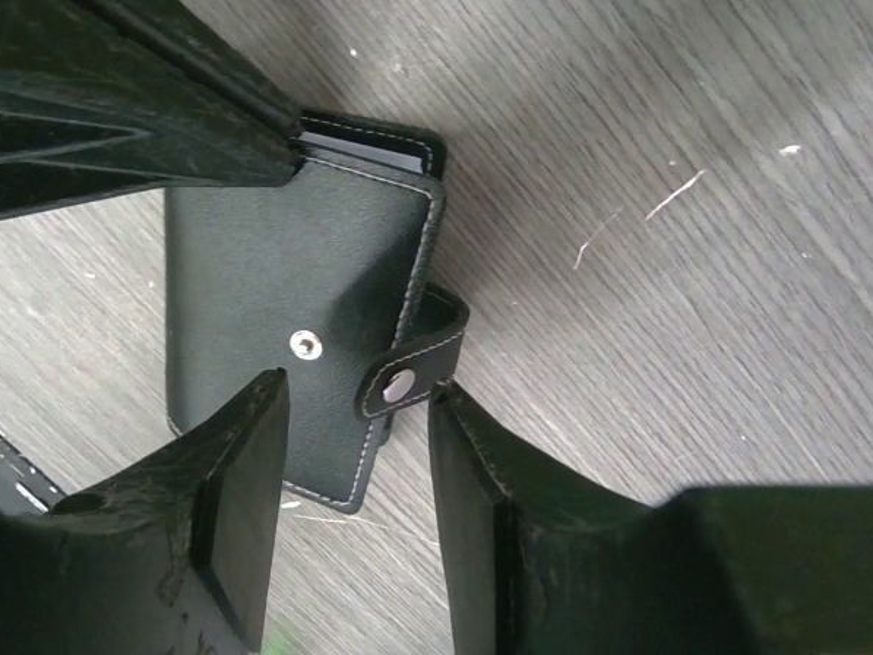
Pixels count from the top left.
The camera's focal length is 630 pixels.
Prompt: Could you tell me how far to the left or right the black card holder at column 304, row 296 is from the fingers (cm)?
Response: left 1.3 centimeters

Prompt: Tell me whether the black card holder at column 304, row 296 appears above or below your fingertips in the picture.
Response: above

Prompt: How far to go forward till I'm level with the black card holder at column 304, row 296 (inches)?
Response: 1.0 inches

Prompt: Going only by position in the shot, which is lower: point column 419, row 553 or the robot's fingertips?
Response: point column 419, row 553

